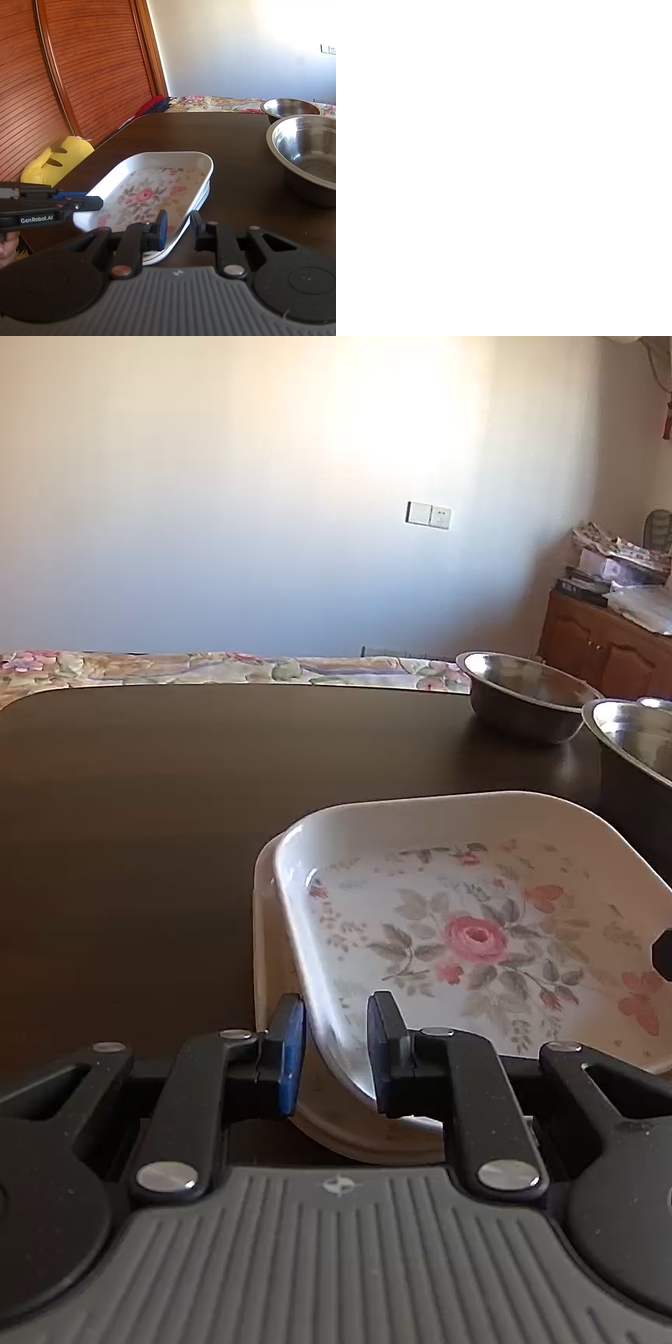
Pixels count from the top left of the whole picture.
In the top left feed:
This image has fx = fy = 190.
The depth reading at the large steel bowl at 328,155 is two hundred twelve millimetres.
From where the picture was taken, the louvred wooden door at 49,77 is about seven hundred three millimetres away.
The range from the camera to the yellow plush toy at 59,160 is six hundred ninety-two millimetres.
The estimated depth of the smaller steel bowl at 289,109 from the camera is three hundred twenty-four millimetres.
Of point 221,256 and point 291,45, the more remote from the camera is point 291,45.
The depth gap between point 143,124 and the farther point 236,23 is nine hundred thirty-nine millimetres.
